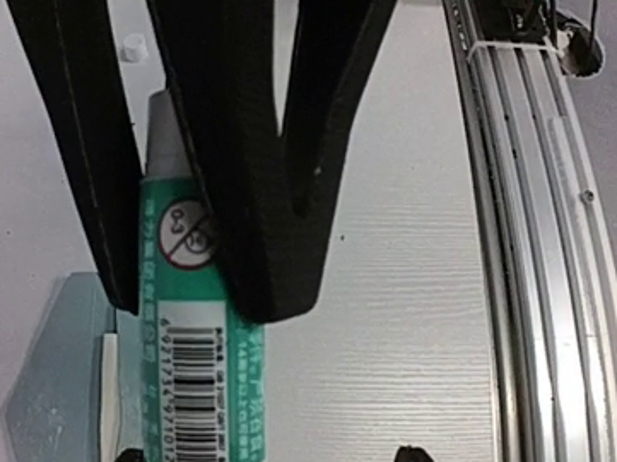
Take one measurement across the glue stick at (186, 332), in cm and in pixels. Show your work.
Actual size ~ 1.7 cm
Endpoints: (143, 334), (262, 330)
Apparent size = sqrt((262 - 143)**2 + (334 - 330)**2) = 119 px
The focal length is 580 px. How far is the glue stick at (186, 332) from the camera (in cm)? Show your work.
Depth = focal length * actual size / apparent size = 580 * 1.7 / 119 = 8.3 cm
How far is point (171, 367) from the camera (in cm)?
7.7
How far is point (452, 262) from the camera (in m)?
0.44
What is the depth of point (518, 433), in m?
0.37
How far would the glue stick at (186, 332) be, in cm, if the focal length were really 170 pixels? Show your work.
Depth = focal length * actual size / apparent size = 170 * 1.7 / 119 = 2.4 cm
